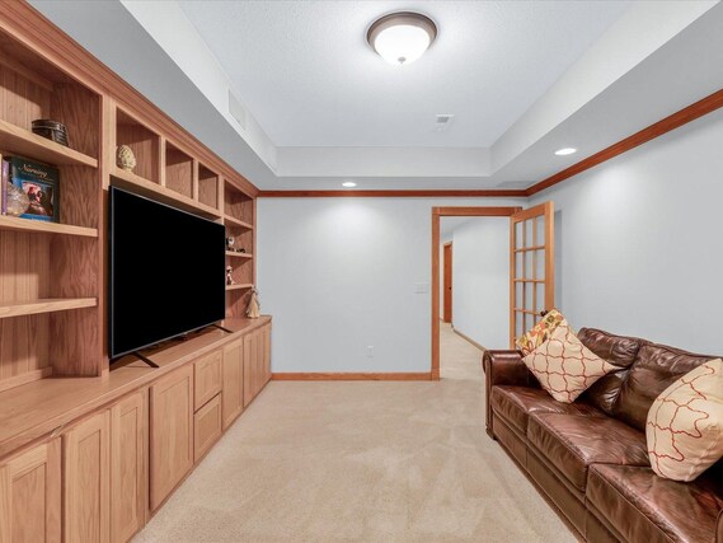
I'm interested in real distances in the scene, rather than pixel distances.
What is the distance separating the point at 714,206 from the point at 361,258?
3.24m

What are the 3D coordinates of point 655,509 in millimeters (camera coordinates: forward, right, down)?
(1363, 1108, 896)

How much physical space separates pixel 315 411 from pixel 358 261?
74.1 inches

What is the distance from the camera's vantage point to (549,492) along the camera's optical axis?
6.68 ft

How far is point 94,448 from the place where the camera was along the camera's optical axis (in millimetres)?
1523

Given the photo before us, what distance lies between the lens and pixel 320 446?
2822 millimetres

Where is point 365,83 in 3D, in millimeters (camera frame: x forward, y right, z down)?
(2588, 28, -1341)

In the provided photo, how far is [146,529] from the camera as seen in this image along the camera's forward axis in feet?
6.31

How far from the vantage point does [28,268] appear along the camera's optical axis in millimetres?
1675

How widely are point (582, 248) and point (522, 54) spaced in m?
2.01

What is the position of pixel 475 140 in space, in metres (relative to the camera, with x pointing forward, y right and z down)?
(3.75, 1.18, -1.35)

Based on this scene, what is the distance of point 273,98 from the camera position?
283 cm

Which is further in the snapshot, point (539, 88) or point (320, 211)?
point (320, 211)

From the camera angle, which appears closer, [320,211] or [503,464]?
[503,464]

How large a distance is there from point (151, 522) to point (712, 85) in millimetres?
3892

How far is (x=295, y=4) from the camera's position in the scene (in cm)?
183

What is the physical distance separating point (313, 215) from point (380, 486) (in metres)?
3.18

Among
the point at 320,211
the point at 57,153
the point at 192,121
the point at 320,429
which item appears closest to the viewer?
the point at 57,153

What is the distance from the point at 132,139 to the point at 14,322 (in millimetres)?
1319

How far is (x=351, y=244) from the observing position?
460 centimetres

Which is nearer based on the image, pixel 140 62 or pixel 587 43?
pixel 140 62

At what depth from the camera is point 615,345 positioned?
247 cm

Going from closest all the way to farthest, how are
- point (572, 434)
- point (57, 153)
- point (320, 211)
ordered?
1. point (57, 153)
2. point (572, 434)
3. point (320, 211)
